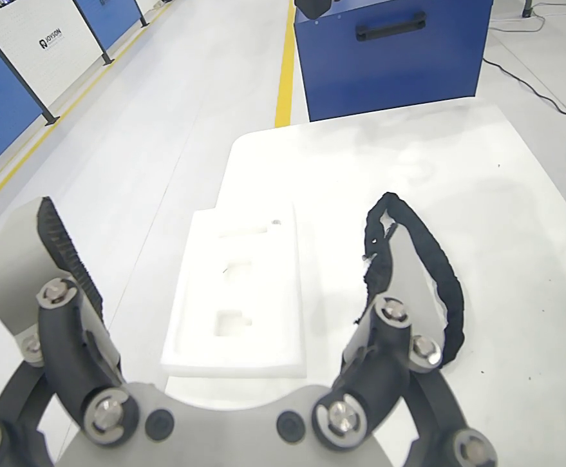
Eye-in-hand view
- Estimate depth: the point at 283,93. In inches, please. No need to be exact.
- I'd estimate 83 inches.
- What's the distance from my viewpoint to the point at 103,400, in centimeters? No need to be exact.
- 6 centimeters.
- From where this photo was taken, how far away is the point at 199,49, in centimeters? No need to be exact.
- Its depth is about 303 centimeters.
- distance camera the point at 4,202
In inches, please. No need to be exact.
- The point at 4,202 sits about 83 inches away.
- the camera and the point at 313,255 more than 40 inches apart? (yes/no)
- no
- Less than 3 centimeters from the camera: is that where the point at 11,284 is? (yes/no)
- no
